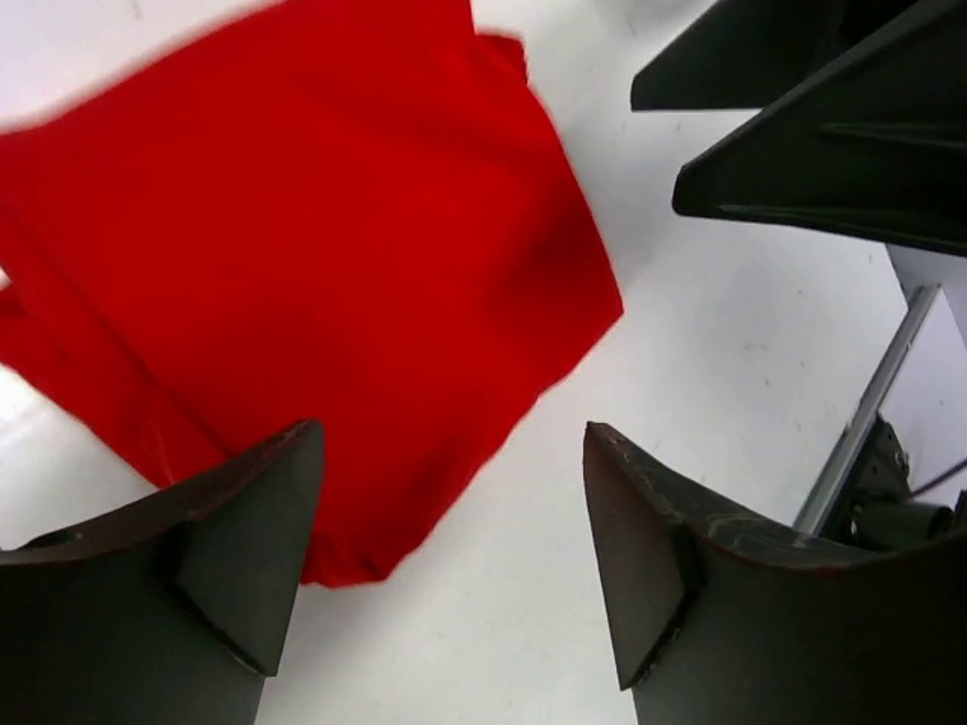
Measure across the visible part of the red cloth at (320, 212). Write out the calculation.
Physical size: about 22.4 cm
Endpoints: (114, 450), (475, 35)
Size in the image = sqrt((475 - 114)^2 + (450 - 35)^2) = 550 px
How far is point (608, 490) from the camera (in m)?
0.121
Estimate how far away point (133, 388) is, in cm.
19.5
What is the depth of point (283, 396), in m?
0.207
